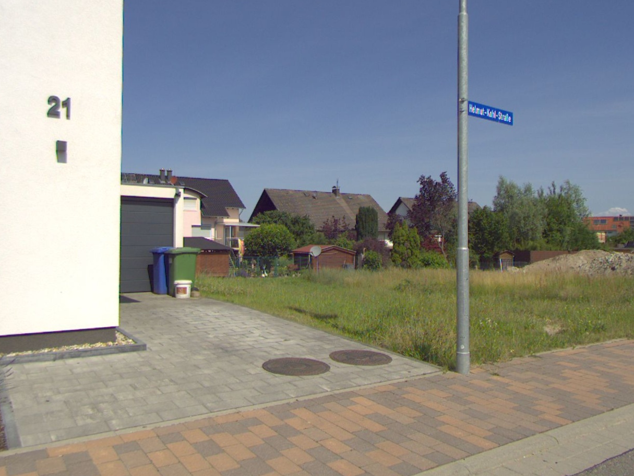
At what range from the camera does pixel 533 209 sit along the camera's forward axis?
57.1 meters

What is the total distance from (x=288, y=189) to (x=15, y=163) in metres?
62.0

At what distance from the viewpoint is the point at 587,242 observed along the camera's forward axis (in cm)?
6287

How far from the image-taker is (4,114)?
5429mm

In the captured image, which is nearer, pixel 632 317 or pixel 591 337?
pixel 591 337

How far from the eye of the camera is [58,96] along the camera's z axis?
571 centimetres

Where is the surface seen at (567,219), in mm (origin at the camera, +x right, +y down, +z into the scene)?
(28886, -2030, 60615)

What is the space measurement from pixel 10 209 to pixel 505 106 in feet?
18.8

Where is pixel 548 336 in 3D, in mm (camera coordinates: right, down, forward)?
(3305, 1349, 7542)

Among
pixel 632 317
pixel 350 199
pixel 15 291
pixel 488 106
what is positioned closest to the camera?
pixel 15 291

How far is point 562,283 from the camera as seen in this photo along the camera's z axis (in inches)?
876

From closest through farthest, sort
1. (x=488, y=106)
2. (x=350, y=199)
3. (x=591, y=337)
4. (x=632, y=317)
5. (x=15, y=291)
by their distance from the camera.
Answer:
1. (x=15, y=291)
2. (x=488, y=106)
3. (x=591, y=337)
4. (x=632, y=317)
5. (x=350, y=199)

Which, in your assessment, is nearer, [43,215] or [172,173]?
[43,215]

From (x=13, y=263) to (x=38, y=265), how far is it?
0.83 ft

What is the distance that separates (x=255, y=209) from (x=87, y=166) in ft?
212

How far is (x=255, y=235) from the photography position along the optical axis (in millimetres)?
40151

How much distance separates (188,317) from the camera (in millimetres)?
7957

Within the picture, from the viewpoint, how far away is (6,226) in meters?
5.44

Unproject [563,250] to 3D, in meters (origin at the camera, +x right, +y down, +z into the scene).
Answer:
(23.71, 1.16, 50.67)

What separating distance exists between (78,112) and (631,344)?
304 inches

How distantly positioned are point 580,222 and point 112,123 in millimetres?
65542

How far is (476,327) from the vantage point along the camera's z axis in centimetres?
799

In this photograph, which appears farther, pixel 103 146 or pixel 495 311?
pixel 495 311
